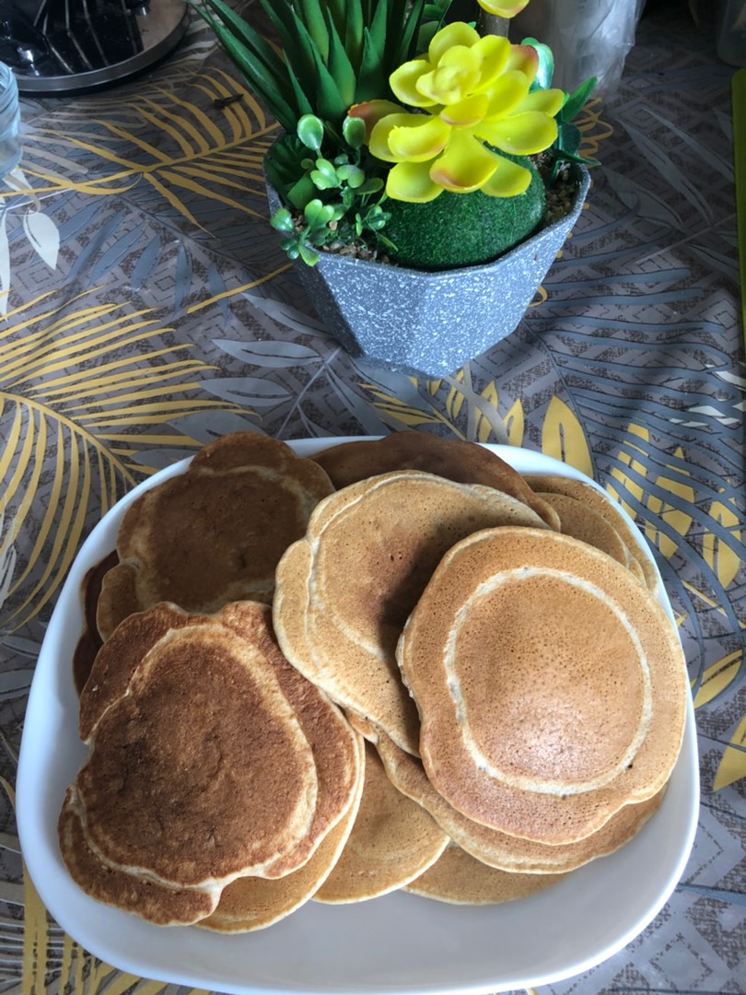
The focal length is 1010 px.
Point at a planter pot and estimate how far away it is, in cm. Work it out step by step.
Pixel: (432, 299)
Edge pixels: (321, 321), (548, 270)
Span in pixels = sqrt((548 - 321)**2 + (321 - 270)**2) = 233 px
Real span ~ 9.9 cm
Distance from the camera = focal length * real span / span in pixels = 1010 * 9.9 / 233 = 42.9 cm
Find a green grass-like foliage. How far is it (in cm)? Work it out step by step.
Pixel: (462, 226)
Edge pixels: (390, 241), (542, 208)
Span in pixels = sqrt((542 - 390)**2 + (241 - 208)**2) = 156 px
Real span ~ 6.1 cm
Distance from the camera = focal length * real span / span in pixels = 1010 * 6.1 / 156 = 39.5 cm
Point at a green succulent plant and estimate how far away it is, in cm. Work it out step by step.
Pixel: (324, 192)
Edge pixels: (312, 114), (316, 262)
Span in pixels = sqrt((316 - 312)**2 + (262 - 114)**2) = 148 px
Real span ~ 5.8 cm
Distance from the camera = focal length * real span / span in pixels = 1010 * 5.8 / 148 = 39.6 cm
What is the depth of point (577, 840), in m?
0.334
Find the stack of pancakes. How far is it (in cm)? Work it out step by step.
Pixel: (367, 685)
Edge pixels: (84, 735), (670, 626)
Span in pixels = sqrt((670 - 84)**2 + (735 - 626)**2) = 596 px
Real span ~ 20.3 cm
Distance from the camera = focal length * real span / span in pixels = 1010 * 20.3 / 596 = 34.4 cm
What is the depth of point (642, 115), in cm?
59.2
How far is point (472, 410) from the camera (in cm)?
48.2
